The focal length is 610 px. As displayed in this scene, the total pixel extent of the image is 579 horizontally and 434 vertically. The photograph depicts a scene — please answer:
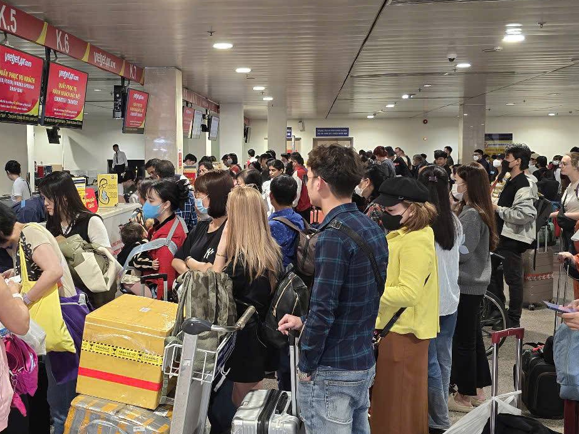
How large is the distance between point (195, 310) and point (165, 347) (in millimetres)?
218

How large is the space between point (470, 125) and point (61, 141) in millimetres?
19247

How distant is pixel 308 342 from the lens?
2.33 metres

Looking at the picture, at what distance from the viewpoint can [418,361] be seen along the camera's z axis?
3116mm

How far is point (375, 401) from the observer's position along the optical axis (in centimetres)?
312

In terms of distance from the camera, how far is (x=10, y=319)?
7.69 feet

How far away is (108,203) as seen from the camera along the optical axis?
881 cm

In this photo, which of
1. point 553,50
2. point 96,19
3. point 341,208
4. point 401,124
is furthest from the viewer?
point 401,124

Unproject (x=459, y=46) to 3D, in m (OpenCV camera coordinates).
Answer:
(2.56, -2.59, 9.42)

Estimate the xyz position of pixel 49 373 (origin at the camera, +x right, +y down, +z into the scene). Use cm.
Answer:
(-131, 85, 323)

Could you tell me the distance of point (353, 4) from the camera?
20.9 ft

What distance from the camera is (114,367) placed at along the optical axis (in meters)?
2.63

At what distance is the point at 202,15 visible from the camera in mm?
6784

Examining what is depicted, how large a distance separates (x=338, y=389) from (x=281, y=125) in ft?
56.5

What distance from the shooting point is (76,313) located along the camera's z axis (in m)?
3.25

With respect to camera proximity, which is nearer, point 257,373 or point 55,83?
point 257,373

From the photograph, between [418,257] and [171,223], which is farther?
[171,223]

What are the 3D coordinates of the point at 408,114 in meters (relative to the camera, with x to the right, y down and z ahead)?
(5.16, -4.49, 26.96)

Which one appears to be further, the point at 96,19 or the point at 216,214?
the point at 96,19

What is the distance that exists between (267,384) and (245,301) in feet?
6.45

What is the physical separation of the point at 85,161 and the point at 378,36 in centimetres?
2436

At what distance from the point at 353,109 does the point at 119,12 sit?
17363mm

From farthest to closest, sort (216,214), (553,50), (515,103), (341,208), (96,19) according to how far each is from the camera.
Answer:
1. (515,103)
2. (553,50)
3. (96,19)
4. (216,214)
5. (341,208)
